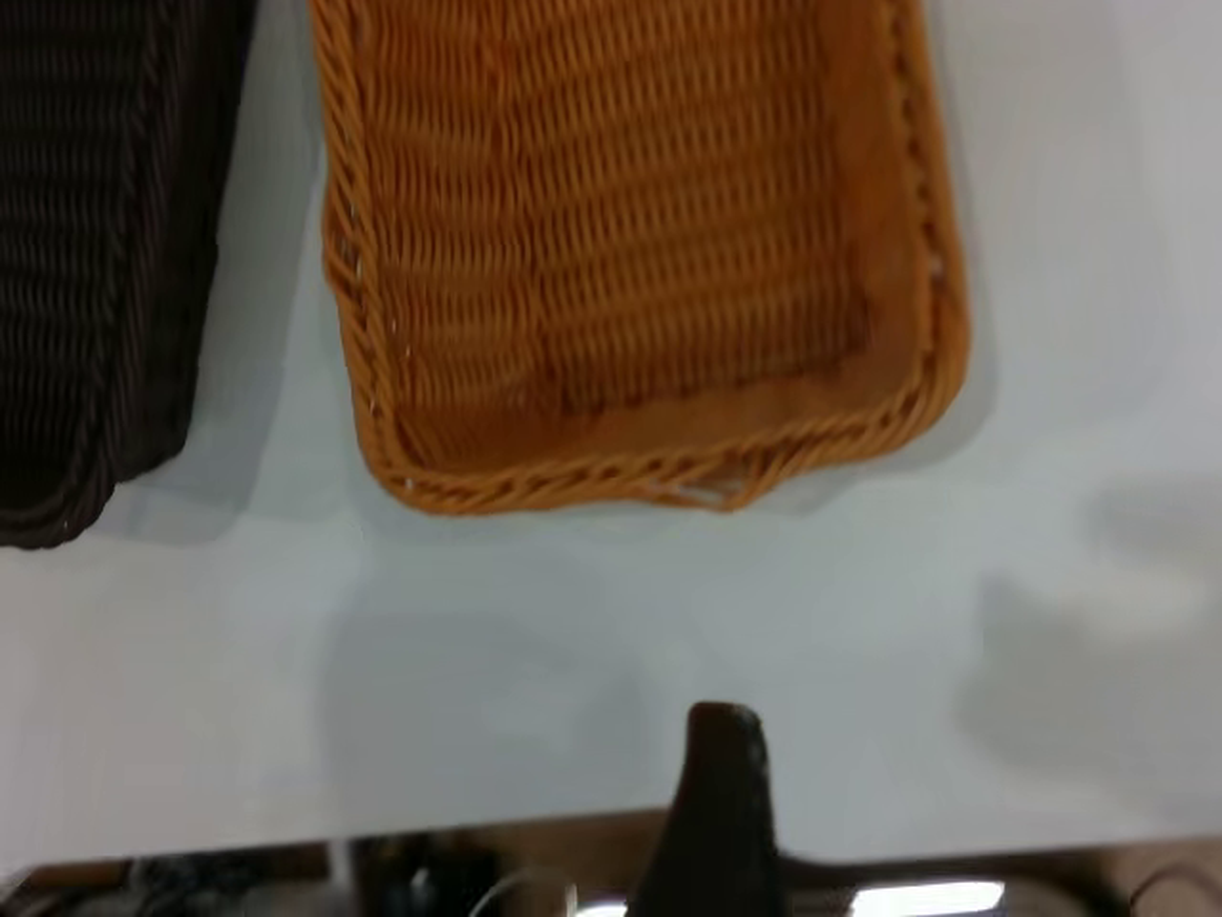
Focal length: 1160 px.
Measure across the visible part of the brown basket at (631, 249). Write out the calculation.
Physical size ~ 21.2 cm
Edges: (325, 259), (961, 249)
Size in the image = sqrt((961 - 325)**2 + (259 - 249)**2) = 636 px
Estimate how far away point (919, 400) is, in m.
0.321
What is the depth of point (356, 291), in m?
0.405
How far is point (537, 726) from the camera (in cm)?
46.1
